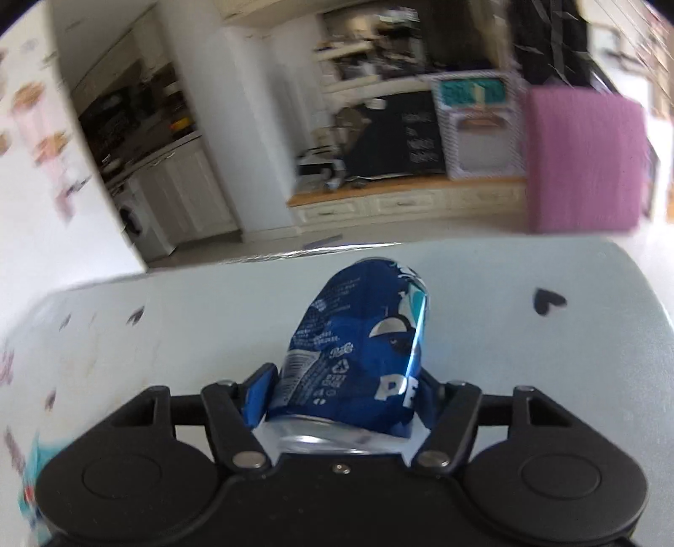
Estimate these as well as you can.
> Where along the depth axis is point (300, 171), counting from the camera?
203 cm
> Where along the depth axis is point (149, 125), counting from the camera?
219 cm
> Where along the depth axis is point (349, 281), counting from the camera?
13 cm
